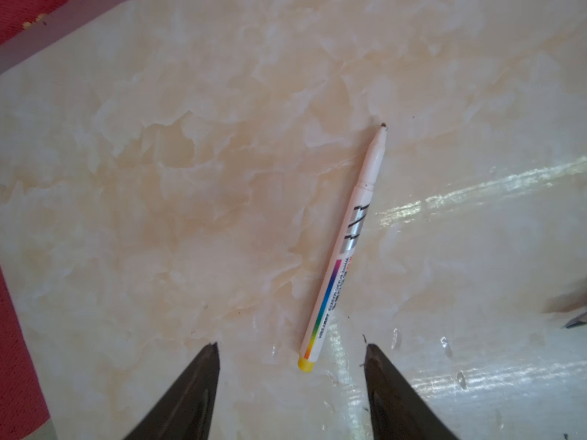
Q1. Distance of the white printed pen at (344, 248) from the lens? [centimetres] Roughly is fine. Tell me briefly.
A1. The range from the camera to the white printed pen at (344, 248) is 13 centimetres.

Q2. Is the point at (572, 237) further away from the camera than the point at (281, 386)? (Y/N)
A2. N.

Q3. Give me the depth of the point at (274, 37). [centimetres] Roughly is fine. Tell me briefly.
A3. The distance between the lens and the point at (274, 37) is 13 centimetres.

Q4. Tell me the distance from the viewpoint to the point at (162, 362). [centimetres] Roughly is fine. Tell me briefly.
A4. Relative to the camera, the point at (162, 362) sits at a depth of 17 centimetres.

